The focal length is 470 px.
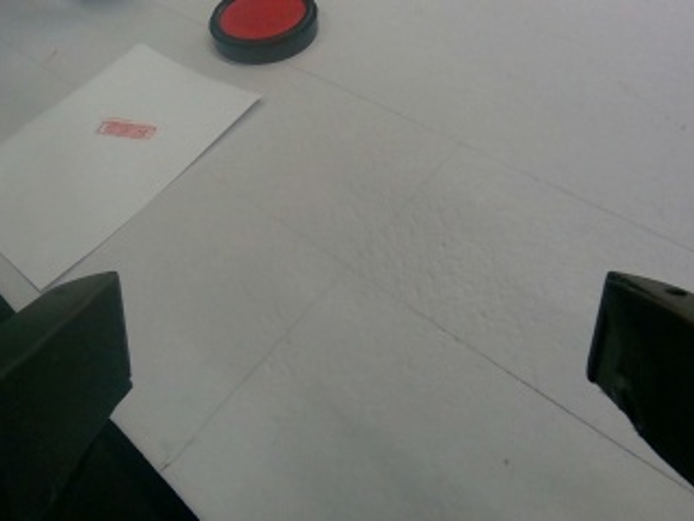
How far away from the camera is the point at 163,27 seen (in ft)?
1.023

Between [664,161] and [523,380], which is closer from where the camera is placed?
[523,380]

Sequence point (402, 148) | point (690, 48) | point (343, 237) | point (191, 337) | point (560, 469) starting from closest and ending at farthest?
point (560, 469)
point (191, 337)
point (343, 237)
point (402, 148)
point (690, 48)

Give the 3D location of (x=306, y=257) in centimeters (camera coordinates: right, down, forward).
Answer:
(-1.8, -0.1, 20.9)

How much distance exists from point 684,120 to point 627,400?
0.219m

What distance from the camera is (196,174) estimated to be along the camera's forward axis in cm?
23.8

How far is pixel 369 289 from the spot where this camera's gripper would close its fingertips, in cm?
8.7

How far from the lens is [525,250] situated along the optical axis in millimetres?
207

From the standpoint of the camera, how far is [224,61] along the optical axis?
28.8 centimetres

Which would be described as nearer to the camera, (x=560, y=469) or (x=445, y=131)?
(x=560, y=469)

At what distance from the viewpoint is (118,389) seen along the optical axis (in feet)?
0.287

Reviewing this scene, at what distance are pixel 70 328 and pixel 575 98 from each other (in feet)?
0.870

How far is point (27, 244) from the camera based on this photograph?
0.718 ft

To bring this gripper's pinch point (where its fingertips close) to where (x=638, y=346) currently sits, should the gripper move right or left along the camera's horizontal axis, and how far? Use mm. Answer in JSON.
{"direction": "right", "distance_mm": 47}

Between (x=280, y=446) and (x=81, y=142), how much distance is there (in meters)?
0.203

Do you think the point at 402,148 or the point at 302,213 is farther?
the point at 402,148

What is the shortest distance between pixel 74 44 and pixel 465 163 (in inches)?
10.72

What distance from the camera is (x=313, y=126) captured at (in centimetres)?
25.3

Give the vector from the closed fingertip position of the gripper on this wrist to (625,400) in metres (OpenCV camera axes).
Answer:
(0.047, 0.018, -0.028)

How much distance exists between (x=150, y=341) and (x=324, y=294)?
0.246ft

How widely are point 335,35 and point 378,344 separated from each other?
20.7 cm

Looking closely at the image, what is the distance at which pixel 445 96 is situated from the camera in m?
0.261

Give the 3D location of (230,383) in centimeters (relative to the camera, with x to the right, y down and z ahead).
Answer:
(-4.5, 4.8, 18.0)

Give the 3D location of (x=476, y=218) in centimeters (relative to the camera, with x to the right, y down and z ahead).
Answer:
(5.8, -1.9, 21.7)

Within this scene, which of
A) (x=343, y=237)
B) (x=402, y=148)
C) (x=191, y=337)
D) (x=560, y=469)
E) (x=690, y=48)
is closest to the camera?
(x=560, y=469)

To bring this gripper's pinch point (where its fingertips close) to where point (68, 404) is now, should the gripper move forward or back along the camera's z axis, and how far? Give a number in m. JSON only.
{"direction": "back", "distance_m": 0.041}

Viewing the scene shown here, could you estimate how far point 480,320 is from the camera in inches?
7.51
